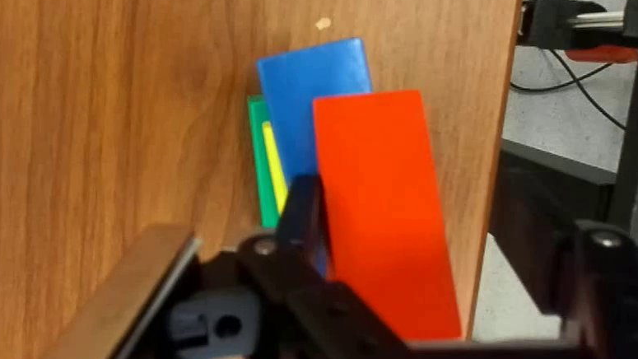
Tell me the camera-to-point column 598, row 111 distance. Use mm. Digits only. 951
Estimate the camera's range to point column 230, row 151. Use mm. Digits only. 227
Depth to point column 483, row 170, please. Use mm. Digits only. 242
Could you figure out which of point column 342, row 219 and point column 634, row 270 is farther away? point column 342, row 219
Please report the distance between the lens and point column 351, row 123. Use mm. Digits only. 158
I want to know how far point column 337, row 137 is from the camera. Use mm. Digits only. 158
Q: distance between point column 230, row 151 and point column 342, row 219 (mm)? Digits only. 84
